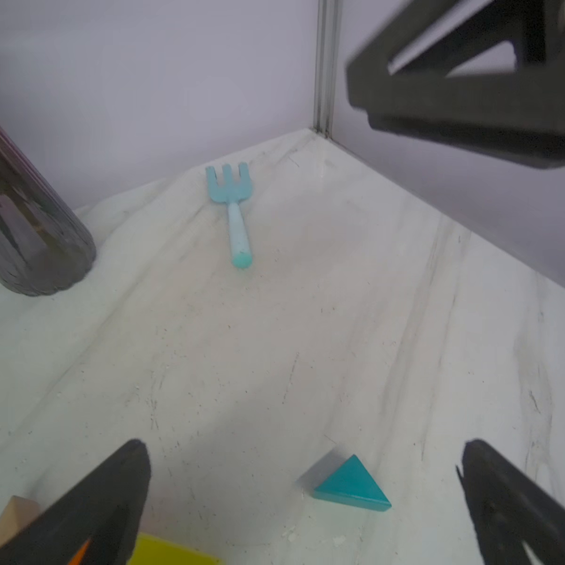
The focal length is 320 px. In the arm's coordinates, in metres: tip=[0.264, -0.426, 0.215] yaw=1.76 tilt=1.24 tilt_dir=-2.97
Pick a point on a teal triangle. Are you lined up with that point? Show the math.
Teal triangle: at (352, 484)
Going straight down, the gripper lands at: (296, 548)
Error right in the image ≈ 0.042 m
Error up in the image ≈ 0.035 m
Image right, in the arm's axes = (cos(yaw), sin(yaw)) = (cos(1.76), sin(1.76)) = (-0.188, 0.982)
Image up, in the arm's axes = (-sin(yaw), cos(yaw)) = (-0.982, -0.188)
Move = error right × image right + error up × image up = 0.042 × (-0.188, 0.982) + 0.035 × (-0.982, -0.188) = (-0.042, 0.035) m
Target = tip + move = (0.264, -0.426) + (-0.042, 0.035) = (0.222, -0.391) m
Distance to move = √((-0.042)² + 0.035²) = 0.055 m
Lined up (within 0.02 m)? 0.055 ≥ 0.02, so no
